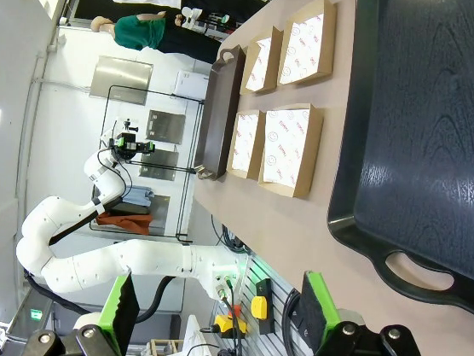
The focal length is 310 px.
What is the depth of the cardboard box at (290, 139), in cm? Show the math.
Real span ≈ 15.0 cm
Edges: (283, 195), (296, 104)
Span in pixels = √((296 - 283)² + (195 - 104)²) = 92 px
Distance from the camera = focal length × real span / span in pixels = 310 × 15.0 / 92 = 50.5 cm
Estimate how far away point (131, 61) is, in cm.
405.9
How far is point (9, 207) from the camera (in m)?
3.432
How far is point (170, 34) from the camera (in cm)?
263.9
